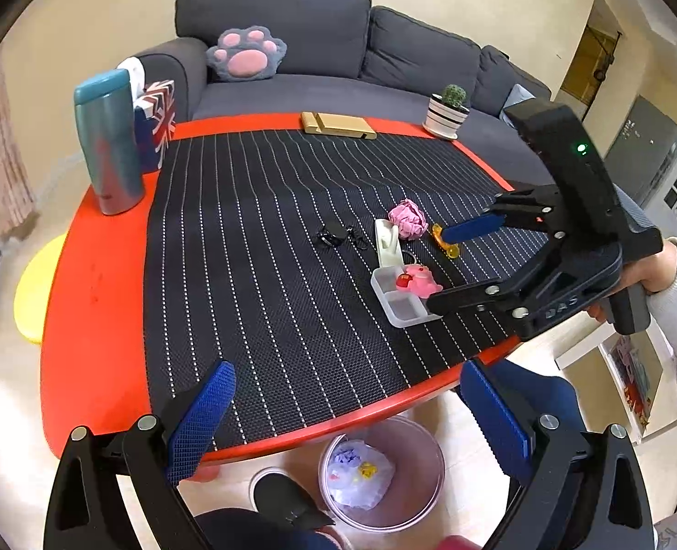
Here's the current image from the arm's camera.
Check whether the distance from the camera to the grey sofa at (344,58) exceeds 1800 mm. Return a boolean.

false

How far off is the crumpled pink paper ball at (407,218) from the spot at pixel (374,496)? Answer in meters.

0.545 m

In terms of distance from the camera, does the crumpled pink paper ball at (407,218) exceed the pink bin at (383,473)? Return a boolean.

false

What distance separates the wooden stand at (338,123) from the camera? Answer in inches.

17.9 in

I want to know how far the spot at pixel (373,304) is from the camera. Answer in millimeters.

233 mm

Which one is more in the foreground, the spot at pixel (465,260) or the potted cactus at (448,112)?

the spot at pixel (465,260)

